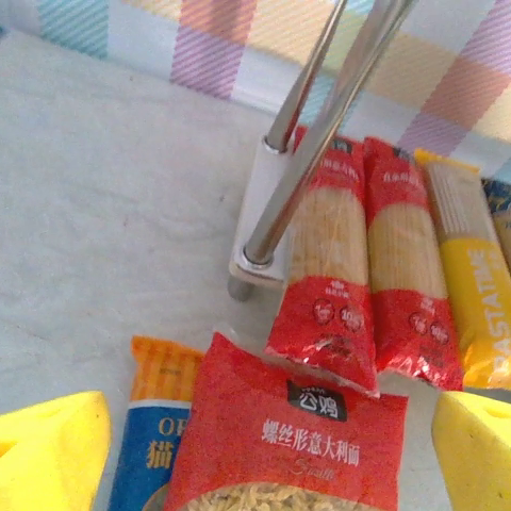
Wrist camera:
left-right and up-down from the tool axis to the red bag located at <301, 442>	21mm to the right, then 155mm down
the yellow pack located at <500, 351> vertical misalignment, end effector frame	154mm down
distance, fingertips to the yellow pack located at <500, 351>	328mm
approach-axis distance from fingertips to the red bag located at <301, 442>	122mm
